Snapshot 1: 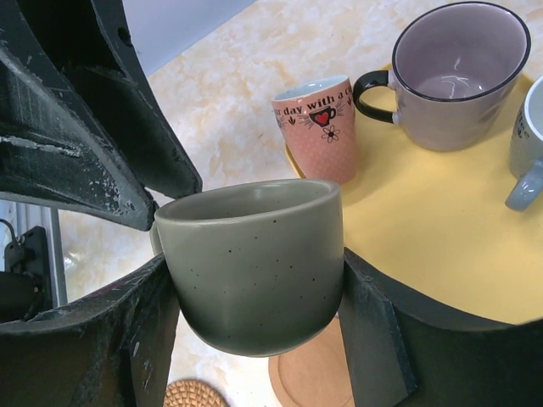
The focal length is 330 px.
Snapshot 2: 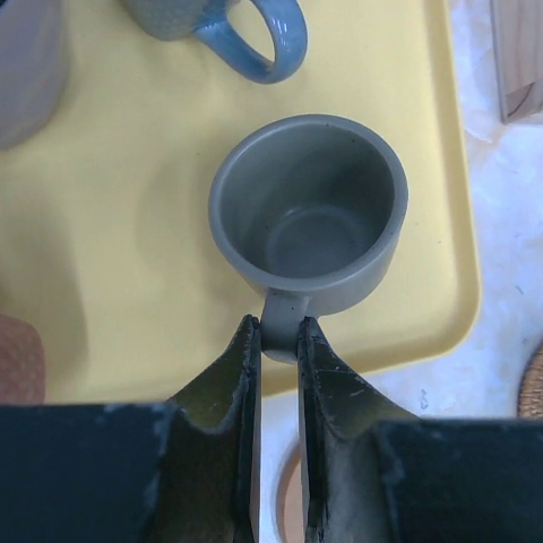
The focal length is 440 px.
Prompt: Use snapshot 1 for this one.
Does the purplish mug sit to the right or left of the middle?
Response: right

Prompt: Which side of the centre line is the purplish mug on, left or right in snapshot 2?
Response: left

